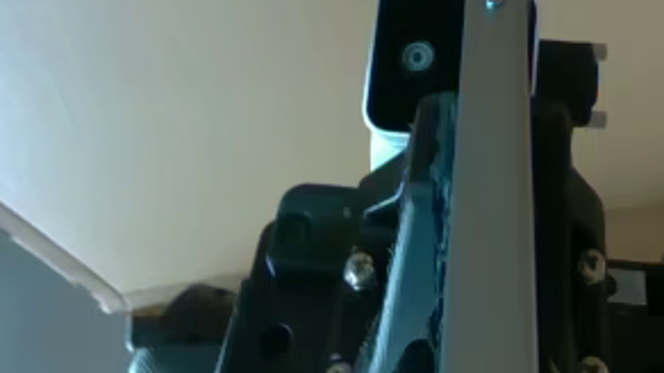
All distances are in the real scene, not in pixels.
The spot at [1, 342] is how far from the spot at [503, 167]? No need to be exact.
91 inches

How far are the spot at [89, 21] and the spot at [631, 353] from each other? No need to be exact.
20 inches

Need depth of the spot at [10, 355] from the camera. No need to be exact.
85 inches

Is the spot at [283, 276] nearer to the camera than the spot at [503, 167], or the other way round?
the spot at [503, 167]

